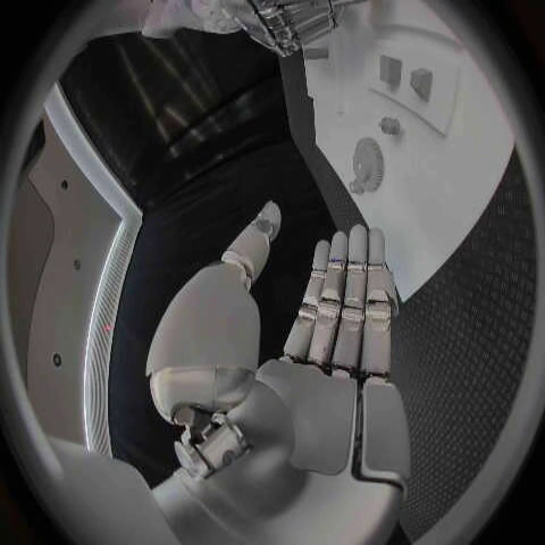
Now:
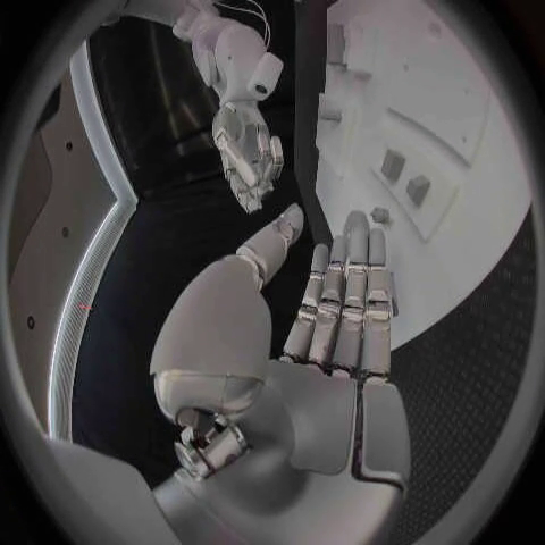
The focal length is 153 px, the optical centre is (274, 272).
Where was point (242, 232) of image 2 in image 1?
[249, 212]
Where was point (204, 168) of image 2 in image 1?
[201, 162]
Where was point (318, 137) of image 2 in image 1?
[309, 86]
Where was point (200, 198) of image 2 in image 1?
[202, 192]
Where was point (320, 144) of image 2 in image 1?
[313, 91]
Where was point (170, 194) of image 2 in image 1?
[172, 198]
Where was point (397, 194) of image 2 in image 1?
[402, 98]
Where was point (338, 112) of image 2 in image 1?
[325, 48]
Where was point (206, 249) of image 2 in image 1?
[216, 238]
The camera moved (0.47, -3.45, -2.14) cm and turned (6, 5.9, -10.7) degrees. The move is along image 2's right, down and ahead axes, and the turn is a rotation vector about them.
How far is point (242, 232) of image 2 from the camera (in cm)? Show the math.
In image 1: (249, 212)
Lens distortion: too large to triangulate
Estimated depth ≈ 101.7 cm
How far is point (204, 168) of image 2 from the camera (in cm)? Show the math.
In image 1: (201, 162)
Lens distortion: too large to triangulate
Estimated depth ≈ 126.5 cm
